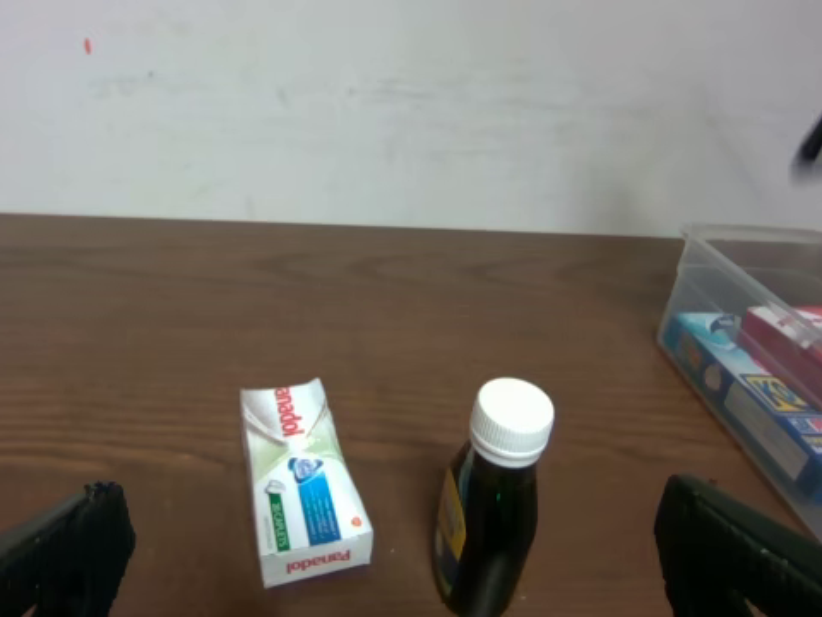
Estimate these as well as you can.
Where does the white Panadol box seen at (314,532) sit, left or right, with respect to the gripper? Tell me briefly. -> Left, no doubt.
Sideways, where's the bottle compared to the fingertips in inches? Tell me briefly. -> Approximately 1.7 inches right.
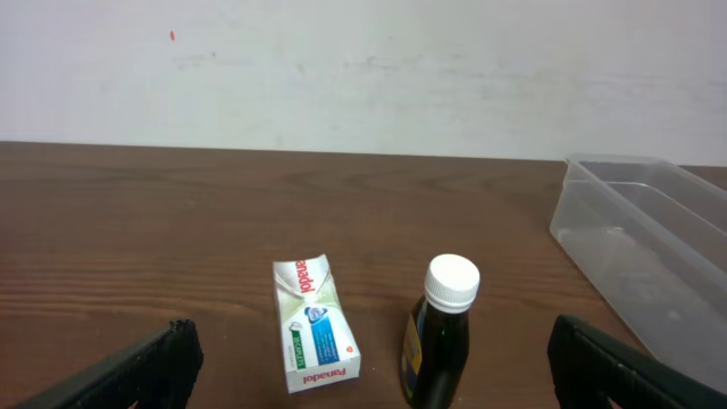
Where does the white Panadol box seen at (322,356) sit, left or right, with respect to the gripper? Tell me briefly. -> Left, no doubt.
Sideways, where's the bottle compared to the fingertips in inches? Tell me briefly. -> Approximately 1.7 inches right.
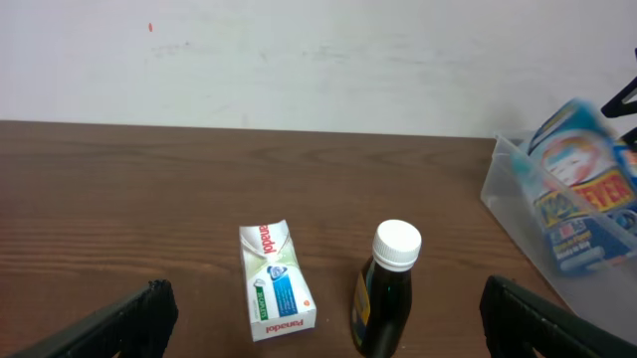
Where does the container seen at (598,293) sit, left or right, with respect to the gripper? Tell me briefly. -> Right, no doubt.
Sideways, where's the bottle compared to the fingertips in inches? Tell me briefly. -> Approximately 1.7 inches right.
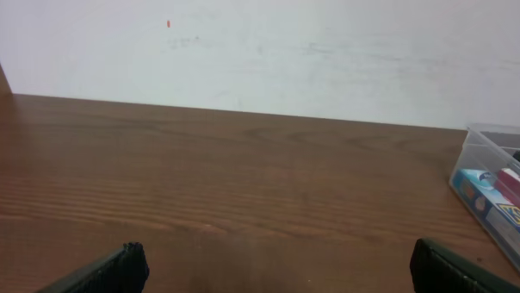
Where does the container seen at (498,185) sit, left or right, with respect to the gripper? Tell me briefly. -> Right, no doubt.
